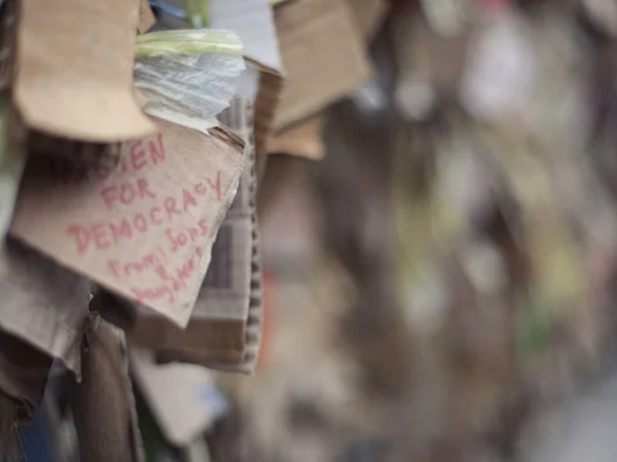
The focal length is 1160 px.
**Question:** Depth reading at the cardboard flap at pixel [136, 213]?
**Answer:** 0.522 meters

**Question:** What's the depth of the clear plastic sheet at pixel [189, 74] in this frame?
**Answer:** 0.554 meters

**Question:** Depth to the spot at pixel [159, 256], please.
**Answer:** 0.522 meters

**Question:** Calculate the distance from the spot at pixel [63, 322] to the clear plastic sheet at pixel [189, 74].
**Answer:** 0.132 meters

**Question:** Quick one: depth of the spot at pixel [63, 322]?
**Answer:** 0.516 meters

